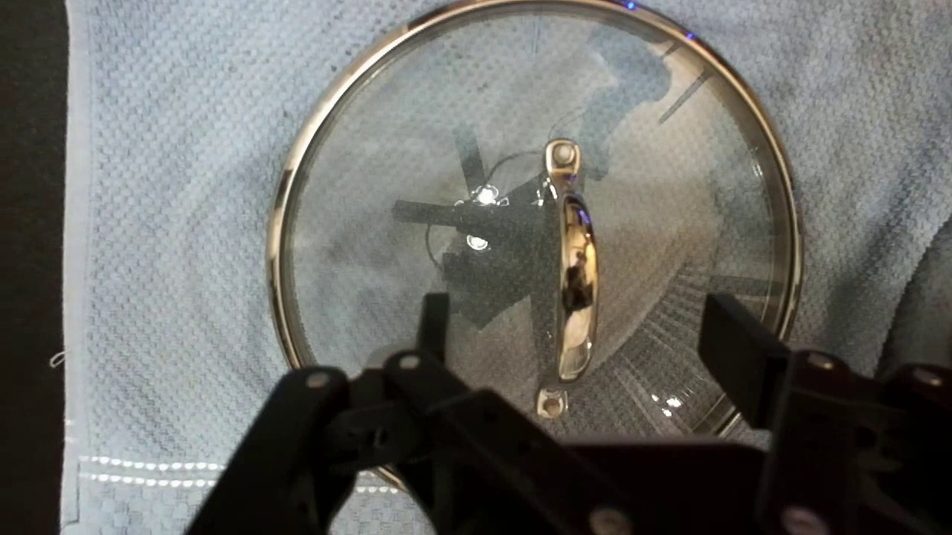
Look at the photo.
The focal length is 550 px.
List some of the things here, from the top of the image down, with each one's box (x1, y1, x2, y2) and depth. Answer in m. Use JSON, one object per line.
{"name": "light blue towel", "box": [62, 0, 952, 534], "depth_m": 0.240}
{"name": "glass pot lid", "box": [268, 0, 801, 435], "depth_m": 0.251}

